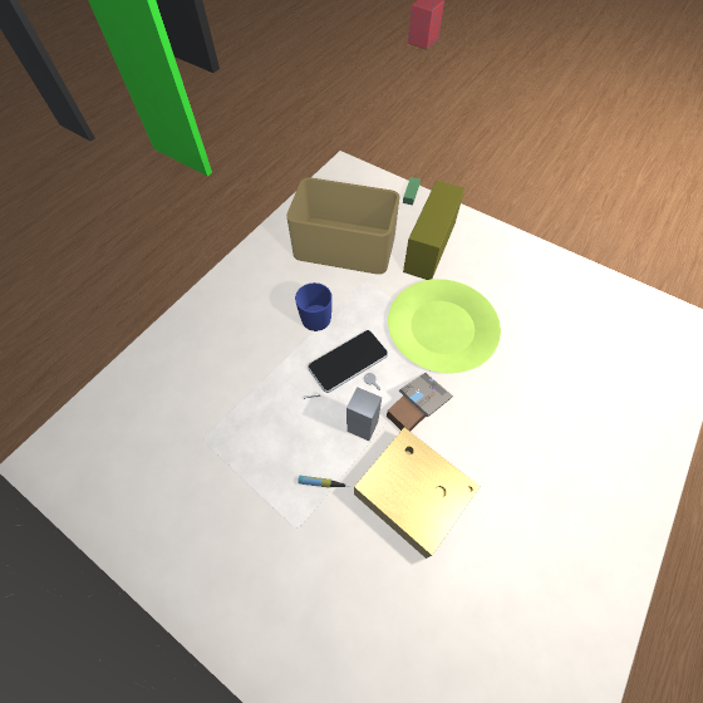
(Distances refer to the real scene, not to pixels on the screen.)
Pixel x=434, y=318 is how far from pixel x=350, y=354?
205 millimeters
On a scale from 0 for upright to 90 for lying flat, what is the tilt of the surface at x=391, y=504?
90°
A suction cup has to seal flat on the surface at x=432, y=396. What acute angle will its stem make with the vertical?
27°
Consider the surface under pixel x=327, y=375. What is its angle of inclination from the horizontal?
0°
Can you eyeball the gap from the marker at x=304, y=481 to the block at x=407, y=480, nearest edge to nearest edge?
12 millimeters
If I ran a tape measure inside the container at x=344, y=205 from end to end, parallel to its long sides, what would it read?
216 millimeters
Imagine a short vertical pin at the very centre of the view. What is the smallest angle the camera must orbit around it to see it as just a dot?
30°
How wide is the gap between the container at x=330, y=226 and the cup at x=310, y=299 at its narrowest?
114 millimeters
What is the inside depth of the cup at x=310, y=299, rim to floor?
69 millimeters
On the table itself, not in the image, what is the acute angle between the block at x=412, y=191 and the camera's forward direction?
17°
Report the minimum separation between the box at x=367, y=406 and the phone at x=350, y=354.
63 millimeters
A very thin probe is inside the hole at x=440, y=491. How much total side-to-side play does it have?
19 millimeters
